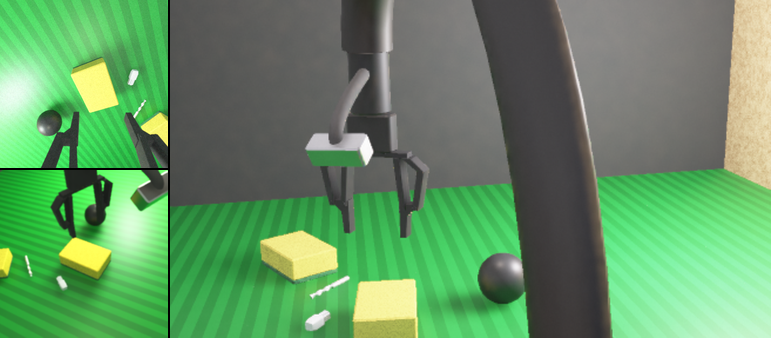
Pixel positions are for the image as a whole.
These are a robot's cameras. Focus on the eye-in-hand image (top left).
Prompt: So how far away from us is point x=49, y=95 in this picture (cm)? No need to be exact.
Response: 30 cm

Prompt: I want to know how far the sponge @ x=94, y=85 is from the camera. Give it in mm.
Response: 236 mm

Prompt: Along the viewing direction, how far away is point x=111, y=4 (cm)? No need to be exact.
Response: 20 cm

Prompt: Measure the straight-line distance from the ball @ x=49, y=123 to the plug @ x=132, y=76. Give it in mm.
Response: 225 mm

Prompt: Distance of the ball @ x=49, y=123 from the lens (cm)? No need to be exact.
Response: 27 cm

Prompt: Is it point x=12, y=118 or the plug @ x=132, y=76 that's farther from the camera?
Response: point x=12, y=118

